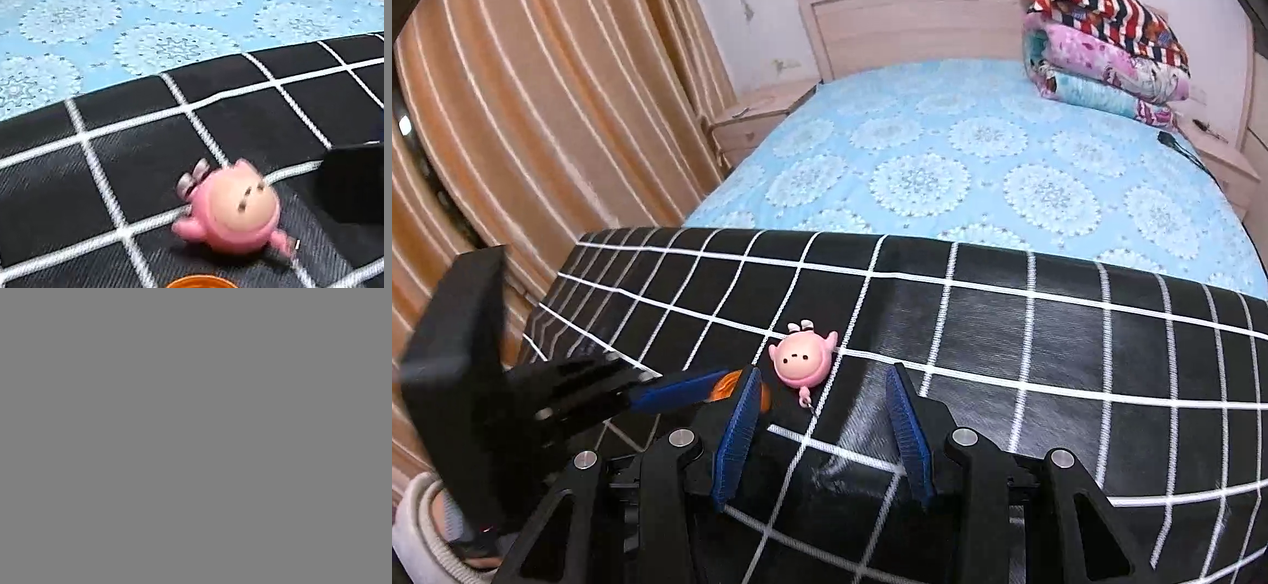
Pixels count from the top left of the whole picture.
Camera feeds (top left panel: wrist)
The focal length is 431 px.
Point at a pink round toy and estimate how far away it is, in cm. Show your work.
Location: (229, 212)
Opposite edges: (231, 254), (232, 164)
Apparent size = √((232 - 231)² + (254 - 164)²) = 90 px
Real size ≈ 2.8 cm
Depth = focal length · real size / apparent size = 431 · 2.8 / 90 = 13.4 cm
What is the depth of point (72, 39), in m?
0.714
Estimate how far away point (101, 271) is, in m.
0.131
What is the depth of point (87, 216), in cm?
14.4
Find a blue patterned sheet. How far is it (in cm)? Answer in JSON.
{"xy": [63, 22], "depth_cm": 76.1}
